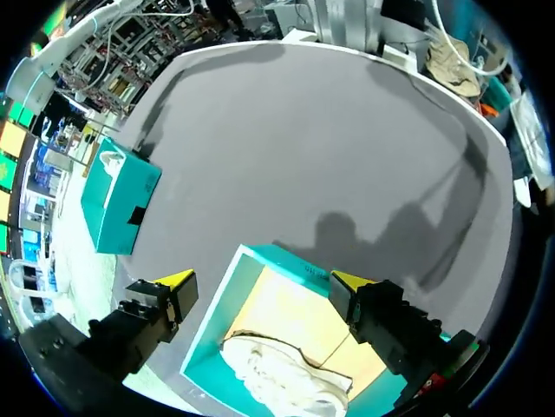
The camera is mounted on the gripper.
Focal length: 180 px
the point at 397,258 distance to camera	0.272m
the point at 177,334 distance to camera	0.366m
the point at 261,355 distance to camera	0.244m
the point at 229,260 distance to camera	0.363m
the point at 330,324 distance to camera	0.280m
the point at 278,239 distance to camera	0.343m
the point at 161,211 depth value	0.446m
